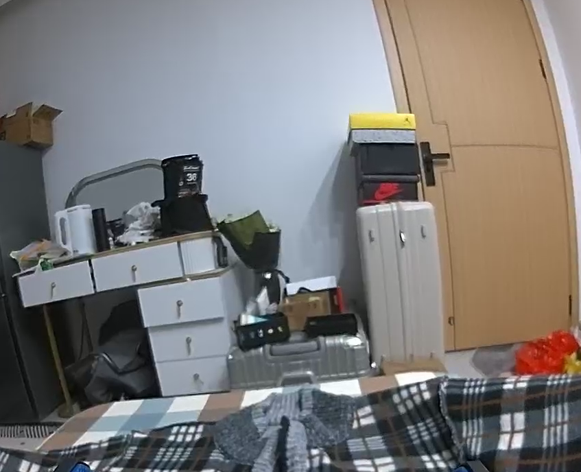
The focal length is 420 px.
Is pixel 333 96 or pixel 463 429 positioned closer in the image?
pixel 463 429

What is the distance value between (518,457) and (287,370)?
97.5 centimetres

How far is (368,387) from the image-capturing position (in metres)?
0.647

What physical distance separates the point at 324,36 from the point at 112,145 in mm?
1204

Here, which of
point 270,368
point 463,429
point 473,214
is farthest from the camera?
point 473,214

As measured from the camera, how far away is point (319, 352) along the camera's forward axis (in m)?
1.252

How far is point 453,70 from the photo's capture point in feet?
6.405

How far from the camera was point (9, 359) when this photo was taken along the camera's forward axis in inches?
66.04

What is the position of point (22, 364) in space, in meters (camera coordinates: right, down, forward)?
(-1.275, 0.540, 1.657)

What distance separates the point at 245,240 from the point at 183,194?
1.031 ft

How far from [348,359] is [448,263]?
0.948m

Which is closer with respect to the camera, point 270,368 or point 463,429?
point 463,429

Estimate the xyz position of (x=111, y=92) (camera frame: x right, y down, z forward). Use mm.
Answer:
(-931, -823, 2071)

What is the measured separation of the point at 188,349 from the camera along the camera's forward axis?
157.5cm

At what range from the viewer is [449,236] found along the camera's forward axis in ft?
6.385

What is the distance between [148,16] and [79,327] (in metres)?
1.719

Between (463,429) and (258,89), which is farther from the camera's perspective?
(258,89)

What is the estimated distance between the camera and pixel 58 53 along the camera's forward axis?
82.42 inches

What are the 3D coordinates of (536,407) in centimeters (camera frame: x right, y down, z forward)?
(26.3, 16.3, 36.6)

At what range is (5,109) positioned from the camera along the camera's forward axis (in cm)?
212.2

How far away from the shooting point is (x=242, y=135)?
2.017 meters

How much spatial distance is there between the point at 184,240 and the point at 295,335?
57.9cm

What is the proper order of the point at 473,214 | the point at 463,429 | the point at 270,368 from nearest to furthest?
the point at 463,429 → the point at 270,368 → the point at 473,214
